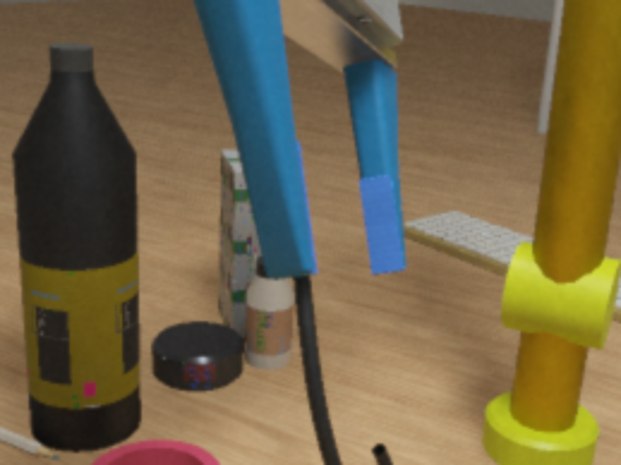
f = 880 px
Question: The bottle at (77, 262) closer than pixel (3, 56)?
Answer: yes

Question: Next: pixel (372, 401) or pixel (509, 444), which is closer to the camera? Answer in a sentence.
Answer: Of pixel (372, 401) and pixel (509, 444), the camera is closer to pixel (509, 444).

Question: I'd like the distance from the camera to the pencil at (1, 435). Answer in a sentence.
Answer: The range from the camera to the pencil at (1, 435) is 71.9 centimetres.

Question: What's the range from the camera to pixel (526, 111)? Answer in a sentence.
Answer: Pixel (526, 111) lies at roughly 224.1 centimetres from the camera.

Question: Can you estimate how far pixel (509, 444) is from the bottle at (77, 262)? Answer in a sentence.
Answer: From the bottle at (77, 262) to pixel (509, 444) it is 36.3 centimetres.

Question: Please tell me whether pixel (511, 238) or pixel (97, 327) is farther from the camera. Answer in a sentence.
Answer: For pixel (511, 238) versus pixel (97, 327), the deeper object is pixel (511, 238).

